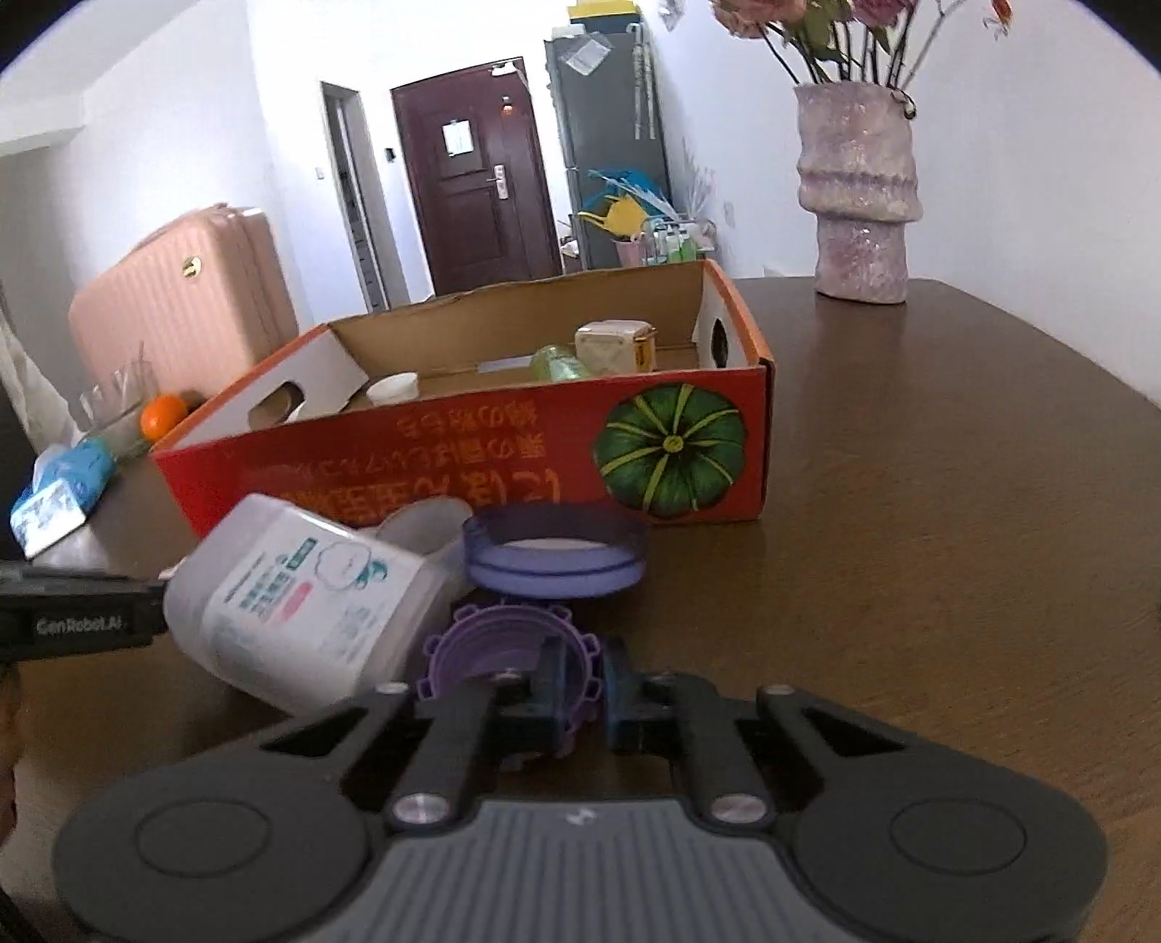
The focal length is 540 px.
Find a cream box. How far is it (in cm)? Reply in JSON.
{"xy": [614, 344], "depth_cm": 32.8}
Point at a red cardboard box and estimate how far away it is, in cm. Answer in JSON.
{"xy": [509, 471], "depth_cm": 21.8}
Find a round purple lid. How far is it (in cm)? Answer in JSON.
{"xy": [556, 556], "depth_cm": 15.9}
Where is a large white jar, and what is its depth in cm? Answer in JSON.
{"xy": [305, 595], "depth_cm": 15.0}
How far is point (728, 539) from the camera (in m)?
0.22
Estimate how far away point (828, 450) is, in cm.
26.1
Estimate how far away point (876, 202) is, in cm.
40.0
